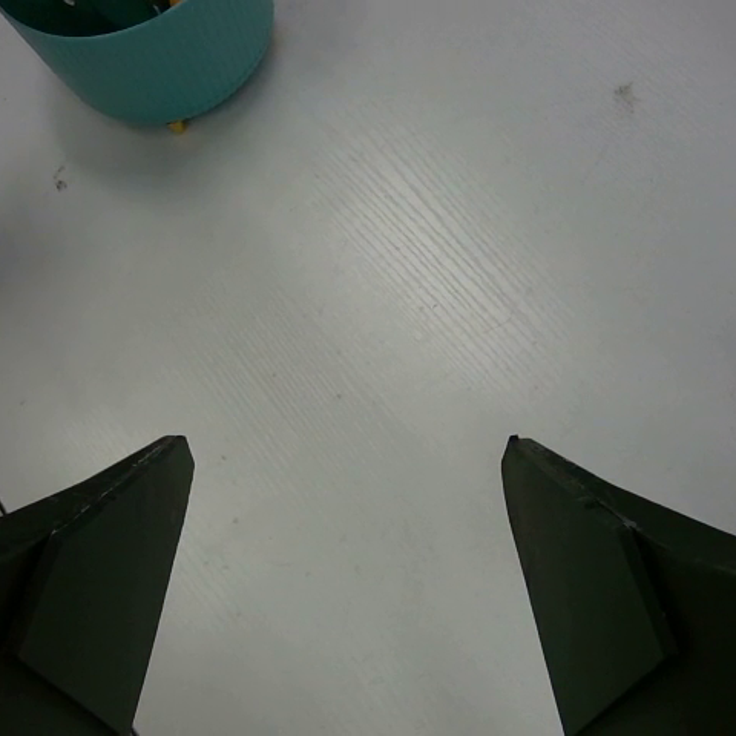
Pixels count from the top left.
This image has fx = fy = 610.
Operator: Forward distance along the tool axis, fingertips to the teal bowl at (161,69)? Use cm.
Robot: Estimated 24.2 centimetres.
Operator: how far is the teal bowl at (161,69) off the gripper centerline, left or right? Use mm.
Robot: Estimate: 97 millimetres to the left.
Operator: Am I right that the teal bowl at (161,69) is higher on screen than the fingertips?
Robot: Yes.
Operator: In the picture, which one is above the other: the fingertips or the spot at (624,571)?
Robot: The fingertips appear above the spot at (624,571) in the picture.
